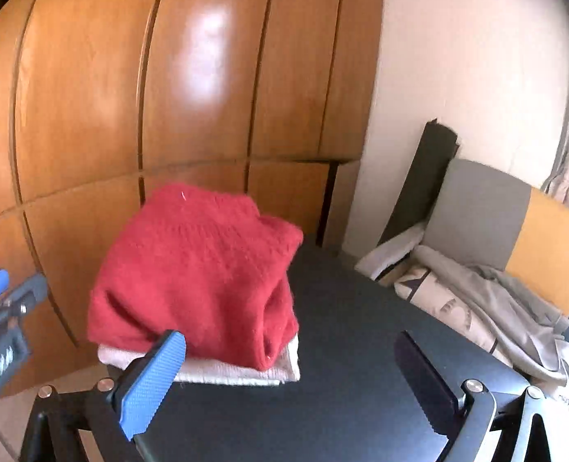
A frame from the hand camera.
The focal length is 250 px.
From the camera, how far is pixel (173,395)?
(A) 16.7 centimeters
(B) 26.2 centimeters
B

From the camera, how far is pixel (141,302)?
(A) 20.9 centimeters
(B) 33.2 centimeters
A

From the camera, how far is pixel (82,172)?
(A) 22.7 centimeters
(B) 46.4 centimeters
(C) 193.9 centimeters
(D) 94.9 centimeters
B

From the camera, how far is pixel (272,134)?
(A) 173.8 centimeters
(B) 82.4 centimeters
B

